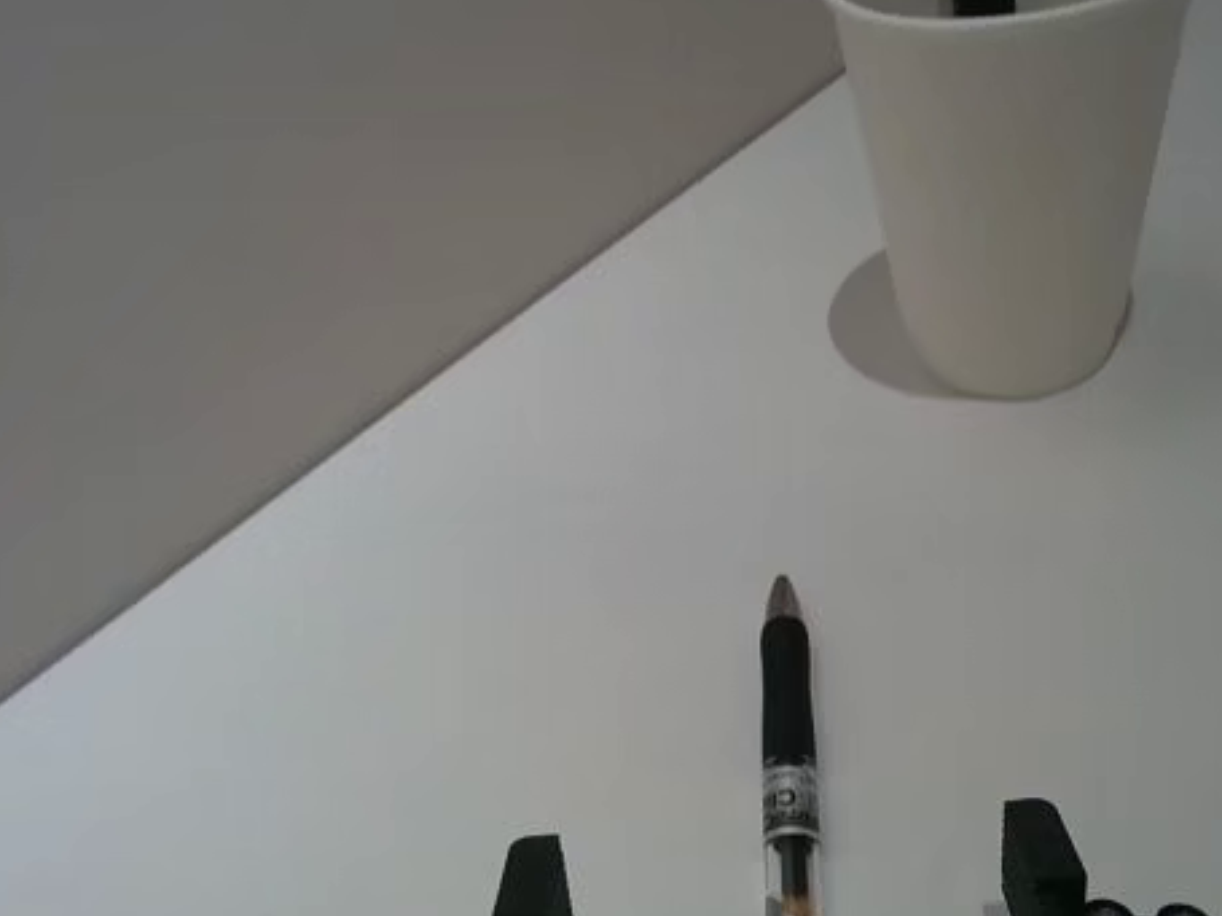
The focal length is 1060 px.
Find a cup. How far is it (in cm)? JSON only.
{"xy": [1013, 143], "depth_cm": 24.0}
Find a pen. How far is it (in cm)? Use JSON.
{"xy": [790, 745], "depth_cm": 21.5}
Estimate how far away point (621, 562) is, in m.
0.278
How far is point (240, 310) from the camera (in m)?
0.306
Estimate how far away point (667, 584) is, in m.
0.271
